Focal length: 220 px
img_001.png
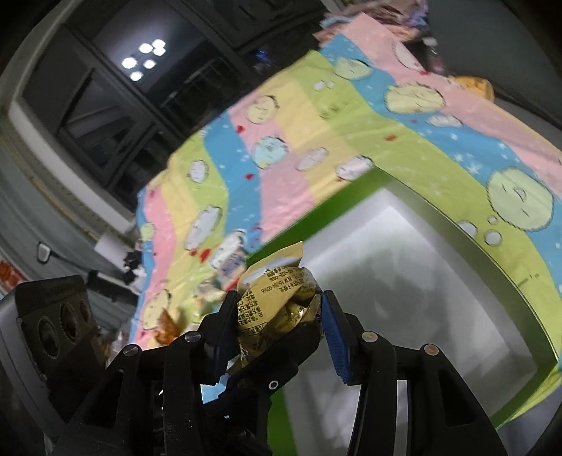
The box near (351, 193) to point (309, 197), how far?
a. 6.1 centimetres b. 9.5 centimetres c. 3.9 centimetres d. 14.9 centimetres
d
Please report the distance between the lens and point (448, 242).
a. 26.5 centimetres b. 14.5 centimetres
b
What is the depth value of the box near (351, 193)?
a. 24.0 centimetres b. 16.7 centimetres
a
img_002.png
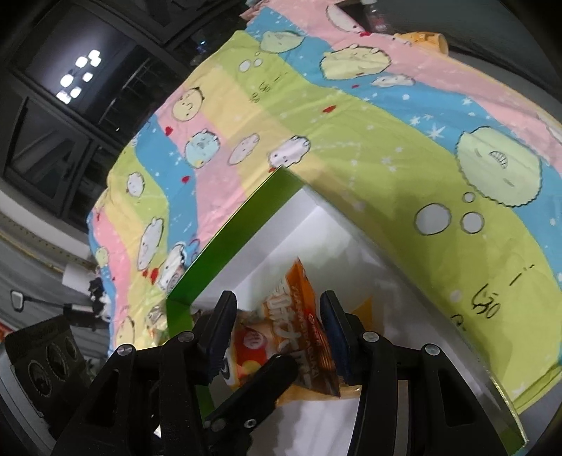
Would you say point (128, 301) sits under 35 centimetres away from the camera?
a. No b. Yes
a
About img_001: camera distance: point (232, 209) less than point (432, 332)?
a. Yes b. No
b
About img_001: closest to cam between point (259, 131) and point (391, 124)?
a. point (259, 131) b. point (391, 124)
b
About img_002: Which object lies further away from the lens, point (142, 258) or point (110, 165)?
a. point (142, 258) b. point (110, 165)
b
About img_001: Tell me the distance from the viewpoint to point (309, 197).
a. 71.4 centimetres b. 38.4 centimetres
b
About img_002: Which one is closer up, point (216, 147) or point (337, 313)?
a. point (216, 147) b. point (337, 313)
b
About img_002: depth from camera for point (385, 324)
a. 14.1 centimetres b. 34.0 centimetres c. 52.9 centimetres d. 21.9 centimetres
a
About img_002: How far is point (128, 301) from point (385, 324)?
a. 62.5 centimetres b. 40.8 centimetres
a
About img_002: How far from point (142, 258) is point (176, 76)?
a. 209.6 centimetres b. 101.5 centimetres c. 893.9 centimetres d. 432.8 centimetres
b
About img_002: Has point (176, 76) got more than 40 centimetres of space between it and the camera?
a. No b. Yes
b
